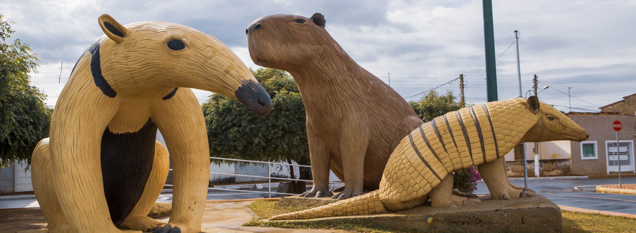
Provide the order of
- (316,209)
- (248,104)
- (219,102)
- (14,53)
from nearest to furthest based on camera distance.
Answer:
1. (248,104)
2. (316,209)
3. (14,53)
4. (219,102)

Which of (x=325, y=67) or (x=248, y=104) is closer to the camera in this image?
(x=248, y=104)

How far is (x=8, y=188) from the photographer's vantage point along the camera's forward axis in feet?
61.9

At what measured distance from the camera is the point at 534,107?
3.90 meters

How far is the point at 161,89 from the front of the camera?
2316 millimetres

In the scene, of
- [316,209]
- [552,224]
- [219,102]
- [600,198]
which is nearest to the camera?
[552,224]

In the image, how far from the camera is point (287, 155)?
12.5 metres

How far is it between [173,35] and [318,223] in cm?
265

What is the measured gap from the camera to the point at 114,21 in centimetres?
218

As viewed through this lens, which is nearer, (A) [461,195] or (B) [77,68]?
(B) [77,68]

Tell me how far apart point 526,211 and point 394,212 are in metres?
1.19

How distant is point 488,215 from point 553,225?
20.6 inches

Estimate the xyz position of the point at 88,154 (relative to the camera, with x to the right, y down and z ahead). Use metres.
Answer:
(-1.21, 0.20, 2.21)

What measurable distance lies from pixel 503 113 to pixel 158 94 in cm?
300

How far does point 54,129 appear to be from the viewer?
7.21 feet

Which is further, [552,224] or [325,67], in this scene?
[325,67]

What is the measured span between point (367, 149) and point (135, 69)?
10.9 feet

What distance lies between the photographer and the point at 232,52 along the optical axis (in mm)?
2256

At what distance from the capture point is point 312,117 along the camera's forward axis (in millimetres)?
5191

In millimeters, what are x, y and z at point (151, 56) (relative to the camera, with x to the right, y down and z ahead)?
(-859, -312, 2172)

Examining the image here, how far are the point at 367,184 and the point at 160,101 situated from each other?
3553 mm

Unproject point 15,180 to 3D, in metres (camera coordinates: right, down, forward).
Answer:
(-13.81, 2.94, 19.20)

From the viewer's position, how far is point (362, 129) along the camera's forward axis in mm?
4855
